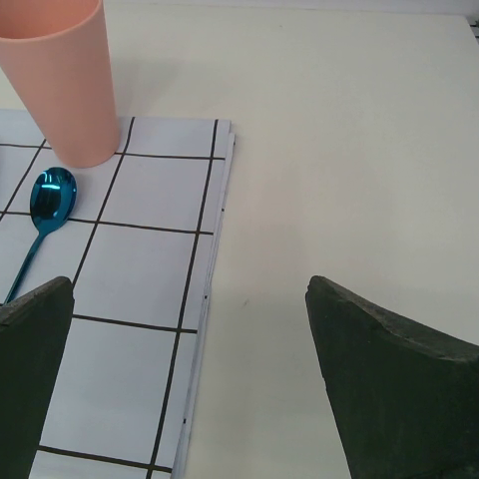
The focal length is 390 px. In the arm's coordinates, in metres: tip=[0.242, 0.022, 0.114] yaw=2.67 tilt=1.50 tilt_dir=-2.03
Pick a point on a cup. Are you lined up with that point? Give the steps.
Cup: pixel (47, 44)
Going straight down, the gripper lands at: (202, 372)
Error right in the image: about -0.092 m
Error up in the image: about 0.173 m
Image right, in the arm's axes = (cos(yaw), sin(yaw)) = (cos(2.67), sin(2.67)) = (-0.891, 0.454)
Image up, in the arm's axes = (-sin(yaw), cos(yaw)) = (-0.454, -0.891)
Move = error right * image right + error up * image up = -0.092 * (-0.891, 0.454) + 0.173 * (-0.454, -0.891) = (0.003, -0.196) m
New position = tip + move = (0.242, 0.022) + (0.003, -0.196) = (0.245, -0.174) m
Length of the move = sqrt(0.003^2 + (-0.196)^2) = 0.196 m
Lined up (within 0.02 m)? 0.196 >= 0.02, so no
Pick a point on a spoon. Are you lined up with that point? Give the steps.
Spoon: pixel (54, 192)
Going straight down, the gripper lands at: (202, 372)
Error right in the image: about -0.114 m
Error up in the image: about 0.135 m
Image right, in the arm's axes = (cos(yaw), sin(yaw)) = (cos(2.67), sin(2.67)) = (-0.891, 0.454)
Image up, in the arm's axes = (-sin(yaw), cos(yaw)) = (-0.454, -0.891)
Move = error right * image right + error up * image up = -0.114 * (-0.891, 0.454) + 0.135 * (-0.454, -0.891) = (0.040, -0.172) m
New position = tip + move = (0.242, 0.022) + (0.040, -0.172) = (0.282, -0.150) m
Length of the move = sqrt(0.040^2 + (-0.172)^2) = 0.177 m
Lined up (within 0.02 m)? 0.177 >= 0.02, so no
